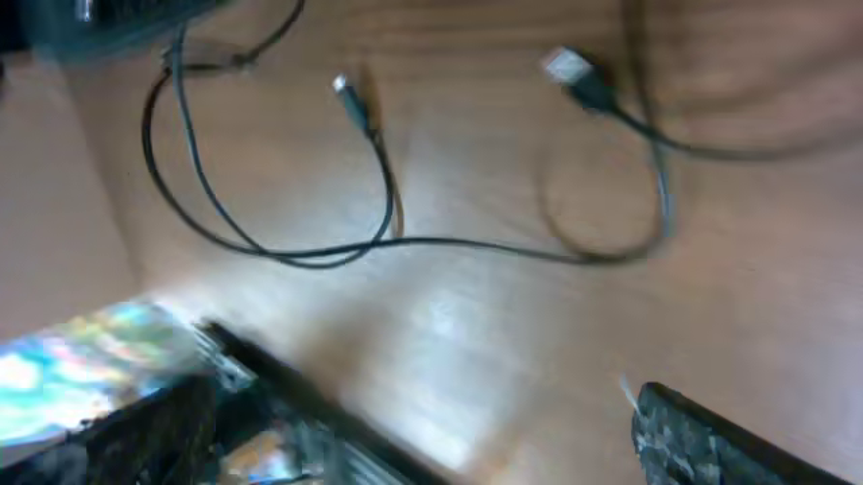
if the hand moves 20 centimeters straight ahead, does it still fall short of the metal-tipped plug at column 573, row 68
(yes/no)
No.

